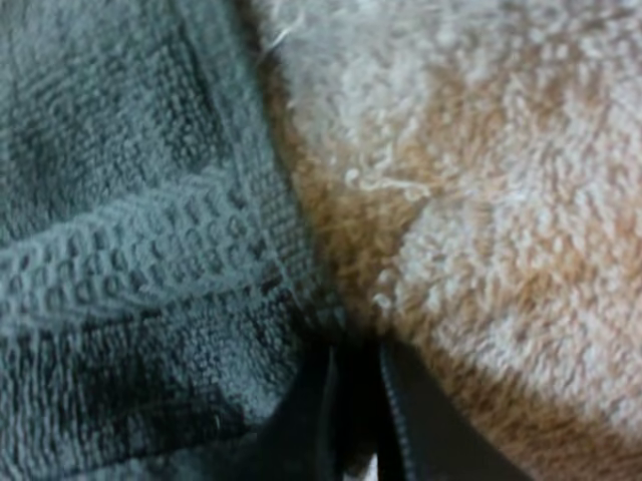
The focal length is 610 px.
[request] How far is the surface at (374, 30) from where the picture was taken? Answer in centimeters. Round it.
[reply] Close to 11 cm.
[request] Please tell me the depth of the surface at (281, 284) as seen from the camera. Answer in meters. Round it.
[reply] It's 0.12 m away.
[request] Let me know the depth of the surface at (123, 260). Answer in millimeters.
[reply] Maybe 130 mm.
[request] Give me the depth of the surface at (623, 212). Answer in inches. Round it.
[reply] It's 4 in away.
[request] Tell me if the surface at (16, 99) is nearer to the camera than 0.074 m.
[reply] No
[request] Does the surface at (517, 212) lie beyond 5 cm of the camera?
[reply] Yes
